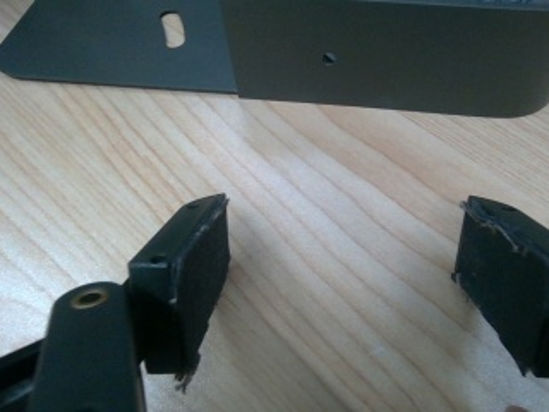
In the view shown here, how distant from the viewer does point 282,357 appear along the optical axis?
0.312ft

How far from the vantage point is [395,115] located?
0.131 meters

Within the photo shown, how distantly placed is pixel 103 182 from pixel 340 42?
0.088 meters

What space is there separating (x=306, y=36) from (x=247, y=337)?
8.8cm

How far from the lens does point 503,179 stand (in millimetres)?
115

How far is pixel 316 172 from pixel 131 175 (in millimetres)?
61

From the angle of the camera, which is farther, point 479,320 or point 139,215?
point 139,215

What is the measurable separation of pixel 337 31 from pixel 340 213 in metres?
0.054

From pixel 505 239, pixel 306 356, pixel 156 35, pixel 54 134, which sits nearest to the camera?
pixel 505 239

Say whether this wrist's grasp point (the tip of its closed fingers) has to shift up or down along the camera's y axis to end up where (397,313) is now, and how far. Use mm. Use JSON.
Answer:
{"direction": "down", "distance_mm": 22}

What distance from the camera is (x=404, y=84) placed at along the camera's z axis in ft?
0.400

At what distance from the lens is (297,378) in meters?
0.092

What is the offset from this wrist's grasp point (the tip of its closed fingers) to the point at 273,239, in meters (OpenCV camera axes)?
(-0.019, 0.004, 0.000)

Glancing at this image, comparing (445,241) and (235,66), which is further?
(235,66)

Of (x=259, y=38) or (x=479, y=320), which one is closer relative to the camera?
(x=479, y=320)

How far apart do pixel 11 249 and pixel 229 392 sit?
0.078 meters

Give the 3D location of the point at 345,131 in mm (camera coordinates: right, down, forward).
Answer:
(25, -26, 129)

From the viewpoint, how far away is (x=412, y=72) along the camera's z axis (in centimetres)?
11.8

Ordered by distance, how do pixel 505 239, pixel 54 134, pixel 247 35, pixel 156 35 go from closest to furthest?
pixel 505 239 < pixel 247 35 < pixel 54 134 < pixel 156 35

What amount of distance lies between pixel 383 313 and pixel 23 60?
16.5cm

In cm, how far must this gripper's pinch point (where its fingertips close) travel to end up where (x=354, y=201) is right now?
1.1

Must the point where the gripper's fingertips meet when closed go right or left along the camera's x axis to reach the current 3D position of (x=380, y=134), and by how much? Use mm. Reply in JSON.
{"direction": "right", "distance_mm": 18}

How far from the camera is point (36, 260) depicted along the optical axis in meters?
0.114

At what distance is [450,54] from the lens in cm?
10.9

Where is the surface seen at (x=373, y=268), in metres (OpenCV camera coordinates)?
(0.028, 0.018, 0.104)

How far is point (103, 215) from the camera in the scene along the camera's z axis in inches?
4.72

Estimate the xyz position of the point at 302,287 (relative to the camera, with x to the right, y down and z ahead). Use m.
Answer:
(0.008, 0.023, 0.103)
